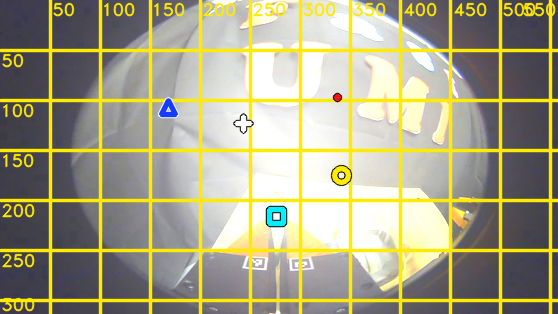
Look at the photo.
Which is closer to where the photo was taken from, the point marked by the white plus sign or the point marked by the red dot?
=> point marked by the red dot
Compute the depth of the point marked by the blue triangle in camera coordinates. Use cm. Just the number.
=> 43.1
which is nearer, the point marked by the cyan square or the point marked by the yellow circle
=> point marked by the cyan square
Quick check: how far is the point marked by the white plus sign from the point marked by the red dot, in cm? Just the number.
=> 38.4
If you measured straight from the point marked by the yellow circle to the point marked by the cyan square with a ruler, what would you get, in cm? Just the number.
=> 59.7
